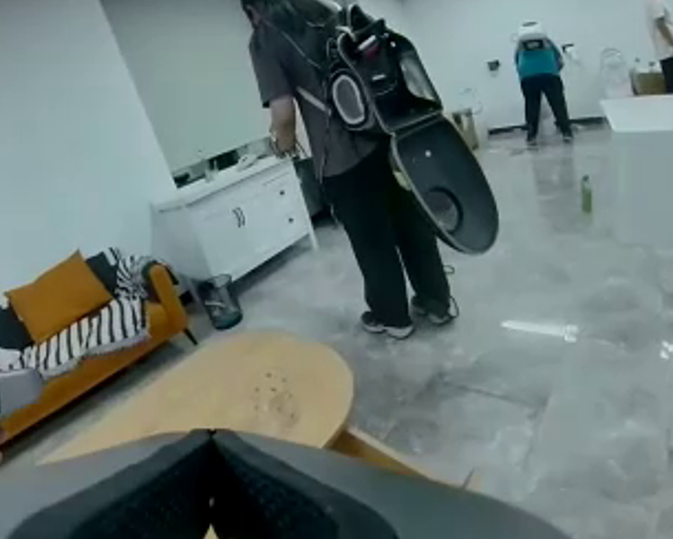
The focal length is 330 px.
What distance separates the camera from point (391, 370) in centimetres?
131.3

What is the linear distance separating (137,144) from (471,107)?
14.974 ft

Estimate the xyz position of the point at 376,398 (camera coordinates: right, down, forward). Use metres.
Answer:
(0.156, 0.456, 1.194)

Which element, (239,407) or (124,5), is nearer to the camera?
(239,407)

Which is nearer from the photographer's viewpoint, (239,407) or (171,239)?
(239,407)

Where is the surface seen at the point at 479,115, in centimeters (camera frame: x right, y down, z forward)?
(229.9, -228.4, 504.6)

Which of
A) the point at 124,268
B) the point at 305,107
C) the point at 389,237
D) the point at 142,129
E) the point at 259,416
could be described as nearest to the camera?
the point at 259,416

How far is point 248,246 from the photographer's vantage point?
215.1 cm

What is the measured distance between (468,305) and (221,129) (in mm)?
2310

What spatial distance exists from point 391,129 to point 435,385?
86.0 cm

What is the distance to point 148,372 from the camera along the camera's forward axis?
154.1 cm

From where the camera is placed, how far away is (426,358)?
4.364 ft

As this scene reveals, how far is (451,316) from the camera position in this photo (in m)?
1.503

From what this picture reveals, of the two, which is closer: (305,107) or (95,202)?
(305,107)

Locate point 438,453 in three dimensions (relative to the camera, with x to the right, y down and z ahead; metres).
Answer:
(0.322, 0.526, 0.945)

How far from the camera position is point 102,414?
1.265 meters

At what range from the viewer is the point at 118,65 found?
172.2 cm

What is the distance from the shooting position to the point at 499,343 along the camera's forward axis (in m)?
1.311

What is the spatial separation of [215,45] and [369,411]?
3.036 meters

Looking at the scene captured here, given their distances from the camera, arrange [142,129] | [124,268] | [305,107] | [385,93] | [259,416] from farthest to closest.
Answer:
[142,129] > [124,268] > [305,107] > [385,93] > [259,416]

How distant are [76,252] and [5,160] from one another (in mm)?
730

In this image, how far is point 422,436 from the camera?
101.3 cm

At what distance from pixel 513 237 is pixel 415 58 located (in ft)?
4.504
